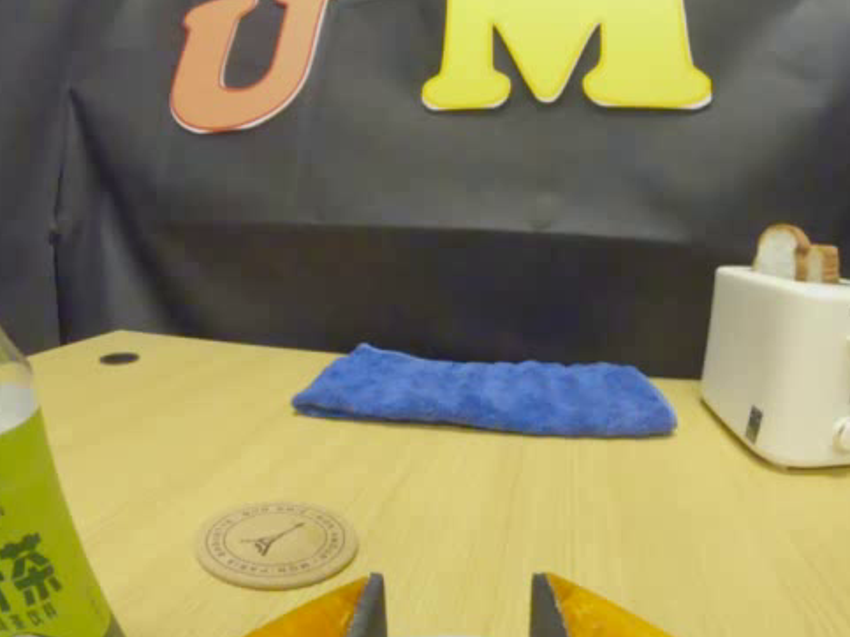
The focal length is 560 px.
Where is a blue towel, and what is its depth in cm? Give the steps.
Location: (484, 393)
Endpoints: (315, 379), (671, 407)
Apparent span = sqrt((671 - 315)^2 + (407 - 379)^2) = 357 px
Actual span ≈ 34.4 cm
Distance = focal length * actual span / apparent span = 560 * 34.4 / 357 = 54.0 cm
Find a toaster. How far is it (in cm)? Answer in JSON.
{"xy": [805, 366], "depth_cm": 36.7}
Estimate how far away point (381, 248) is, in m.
0.678
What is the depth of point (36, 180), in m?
0.722
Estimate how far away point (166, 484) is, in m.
0.321
